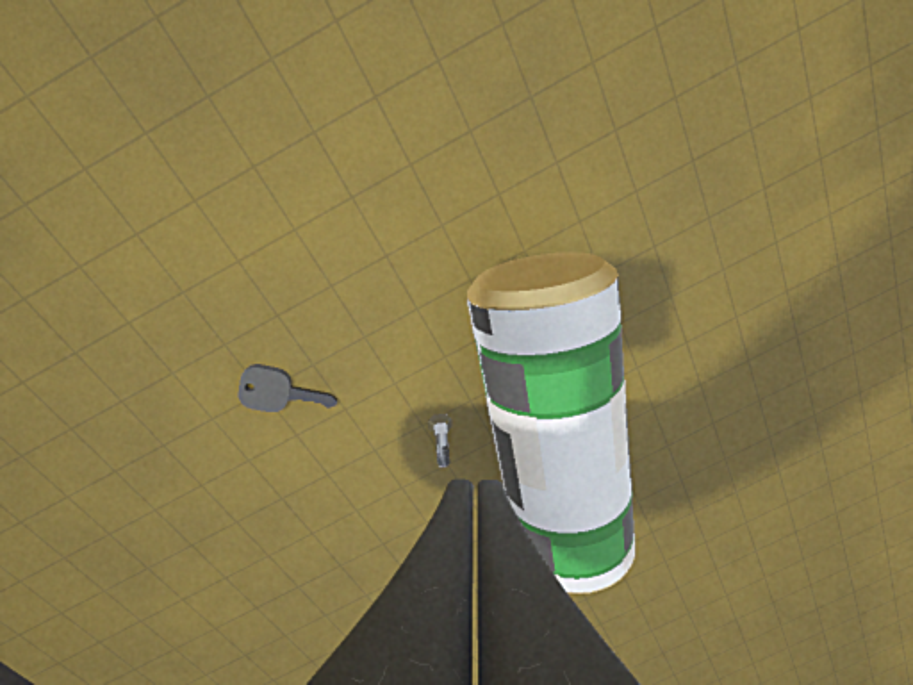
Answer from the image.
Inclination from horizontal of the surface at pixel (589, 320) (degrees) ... 17
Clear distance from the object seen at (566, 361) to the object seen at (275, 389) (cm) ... 6.5
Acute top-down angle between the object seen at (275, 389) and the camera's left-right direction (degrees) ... 16
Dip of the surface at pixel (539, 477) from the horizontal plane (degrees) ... 35
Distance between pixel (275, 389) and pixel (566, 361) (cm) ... 12.0
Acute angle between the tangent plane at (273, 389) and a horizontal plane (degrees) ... 0
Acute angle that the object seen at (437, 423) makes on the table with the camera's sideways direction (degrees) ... 86
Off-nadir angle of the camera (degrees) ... 22
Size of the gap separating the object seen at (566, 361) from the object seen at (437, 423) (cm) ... 2.1
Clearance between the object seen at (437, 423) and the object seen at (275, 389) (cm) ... 4.0
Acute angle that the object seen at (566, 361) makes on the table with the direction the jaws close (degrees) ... 80
